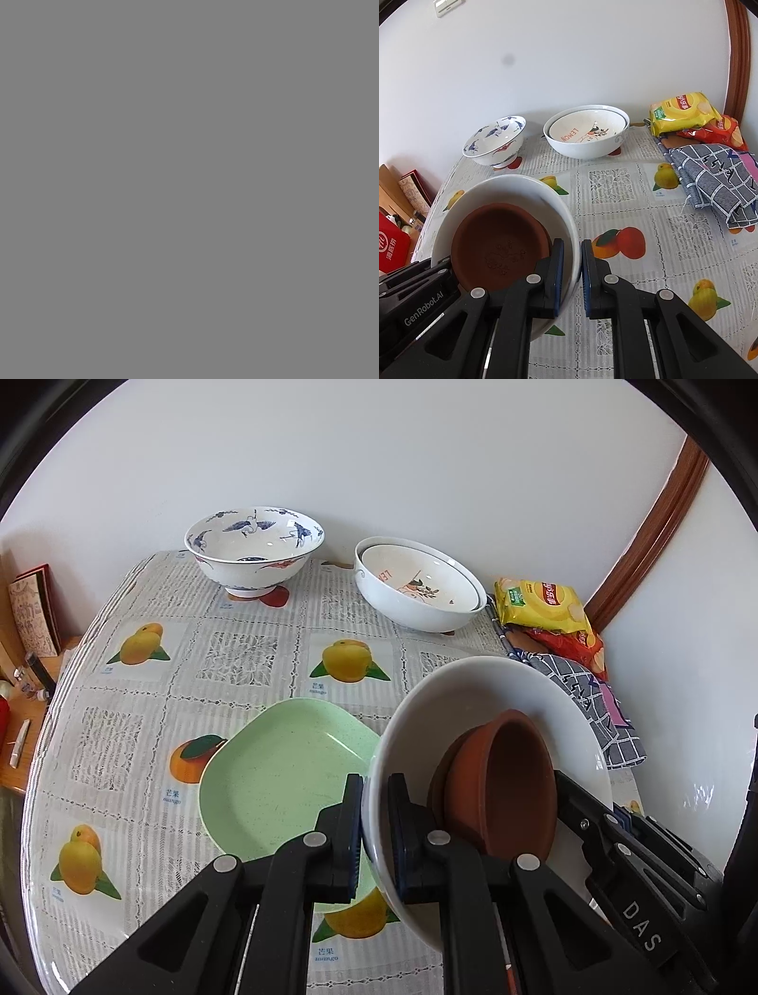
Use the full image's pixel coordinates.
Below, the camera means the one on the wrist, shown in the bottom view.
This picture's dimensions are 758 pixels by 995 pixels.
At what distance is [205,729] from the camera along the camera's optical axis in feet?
0.753

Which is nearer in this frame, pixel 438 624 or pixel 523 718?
pixel 523 718

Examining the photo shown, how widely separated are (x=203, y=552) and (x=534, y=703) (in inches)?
15.92

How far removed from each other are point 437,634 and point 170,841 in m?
0.397

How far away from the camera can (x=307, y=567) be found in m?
0.408

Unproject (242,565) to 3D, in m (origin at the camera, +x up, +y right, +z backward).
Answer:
(0.149, -0.137, -0.253)

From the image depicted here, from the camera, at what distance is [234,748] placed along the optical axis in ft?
0.637

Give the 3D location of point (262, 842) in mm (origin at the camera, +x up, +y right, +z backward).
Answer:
(-96, -81, -184)

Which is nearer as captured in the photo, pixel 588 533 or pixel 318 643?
pixel 318 643

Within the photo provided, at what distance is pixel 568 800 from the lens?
111 millimetres

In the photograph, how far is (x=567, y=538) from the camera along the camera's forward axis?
0.428m

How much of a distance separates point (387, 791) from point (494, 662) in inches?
2.67

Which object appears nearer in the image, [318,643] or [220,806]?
[220,806]

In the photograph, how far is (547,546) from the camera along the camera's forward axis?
450 millimetres

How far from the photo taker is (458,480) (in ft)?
1.144

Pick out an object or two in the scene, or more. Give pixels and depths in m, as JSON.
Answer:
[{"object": "light green square plate", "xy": [279, 776], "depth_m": 0.215}, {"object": "blue-and-white crane bowl", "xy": [252, 548], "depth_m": 0.357}, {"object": "large white bowl", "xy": [478, 701], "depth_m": 0.124}]

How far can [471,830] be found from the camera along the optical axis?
8.2 centimetres

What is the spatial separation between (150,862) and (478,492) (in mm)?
632
